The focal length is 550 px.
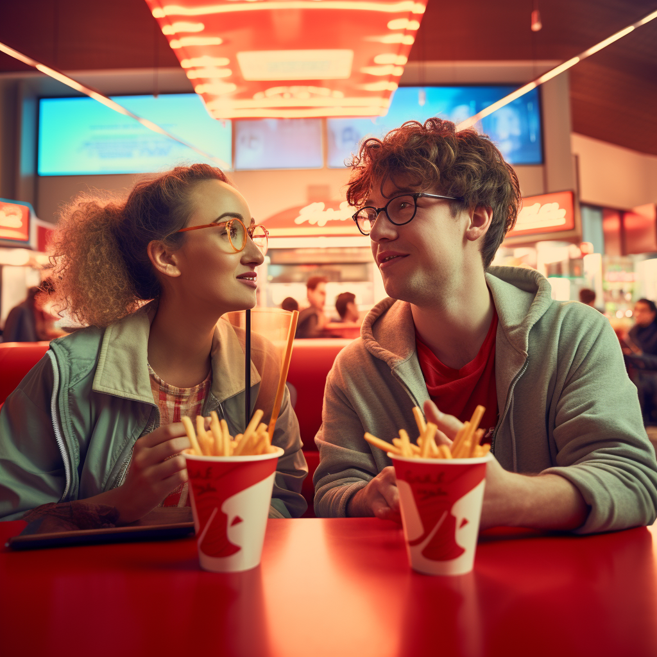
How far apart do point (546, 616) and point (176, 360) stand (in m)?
1.26

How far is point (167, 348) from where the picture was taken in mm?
1651

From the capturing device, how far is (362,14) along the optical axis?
3.03 meters

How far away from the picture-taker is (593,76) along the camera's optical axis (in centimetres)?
892

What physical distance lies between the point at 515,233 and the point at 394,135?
22.0 ft

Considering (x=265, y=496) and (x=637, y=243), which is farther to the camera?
(x=637, y=243)

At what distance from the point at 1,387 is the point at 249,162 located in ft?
25.7

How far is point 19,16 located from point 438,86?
6245 millimetres

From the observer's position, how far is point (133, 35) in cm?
766

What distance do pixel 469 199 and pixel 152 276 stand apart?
1.00 m

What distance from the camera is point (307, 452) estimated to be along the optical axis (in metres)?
2.29

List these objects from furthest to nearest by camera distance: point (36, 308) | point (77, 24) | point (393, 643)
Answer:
1. point (77, 24)
2. point (36, 308)
3. point (393, 643)

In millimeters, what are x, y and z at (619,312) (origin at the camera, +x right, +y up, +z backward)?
(5966, 322, -11312)

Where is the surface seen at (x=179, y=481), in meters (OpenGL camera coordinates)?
(-0.28, -0.29, -1.04)

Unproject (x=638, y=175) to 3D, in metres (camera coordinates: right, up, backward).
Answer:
(6.87, 3.40, -12.24)

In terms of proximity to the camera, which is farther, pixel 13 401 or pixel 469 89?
pixel 469 89

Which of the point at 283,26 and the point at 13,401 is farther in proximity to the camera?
the point at 283,26

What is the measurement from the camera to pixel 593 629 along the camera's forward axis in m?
0.61

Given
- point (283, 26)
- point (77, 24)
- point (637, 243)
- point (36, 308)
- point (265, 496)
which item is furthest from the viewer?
point (637, 243)

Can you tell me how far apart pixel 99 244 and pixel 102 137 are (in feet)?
29.3

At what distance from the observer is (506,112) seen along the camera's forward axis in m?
9.29

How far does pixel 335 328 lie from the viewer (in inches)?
234

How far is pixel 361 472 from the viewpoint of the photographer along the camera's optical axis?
4.49 ft
